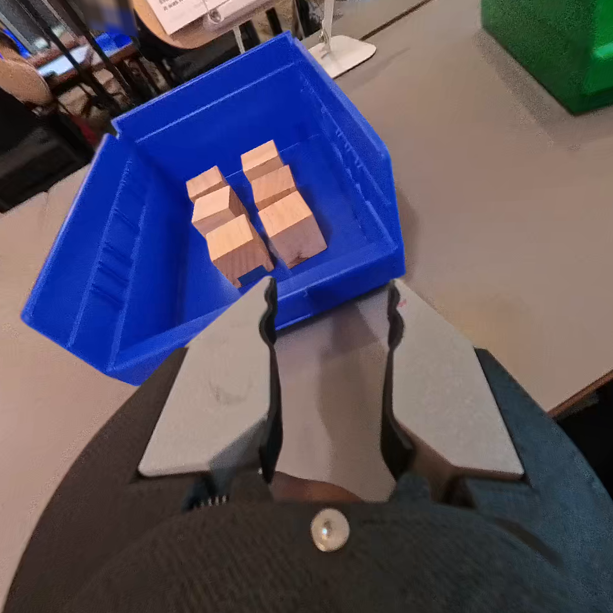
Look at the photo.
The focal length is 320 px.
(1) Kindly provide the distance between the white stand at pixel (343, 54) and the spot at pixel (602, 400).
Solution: 62.1 cm
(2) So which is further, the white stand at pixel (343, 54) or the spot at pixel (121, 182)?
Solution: The white stand at pixel (343, 54)
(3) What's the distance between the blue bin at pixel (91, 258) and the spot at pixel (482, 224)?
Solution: 29.2 cm
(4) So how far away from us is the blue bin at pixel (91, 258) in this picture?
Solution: 24.9 cm
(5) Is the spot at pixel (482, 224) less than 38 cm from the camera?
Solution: Yes
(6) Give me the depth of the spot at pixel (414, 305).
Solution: 10.8 cm
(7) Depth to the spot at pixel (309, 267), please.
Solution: 26.9 cm
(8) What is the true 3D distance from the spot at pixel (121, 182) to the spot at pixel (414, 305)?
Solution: 32.1 cm
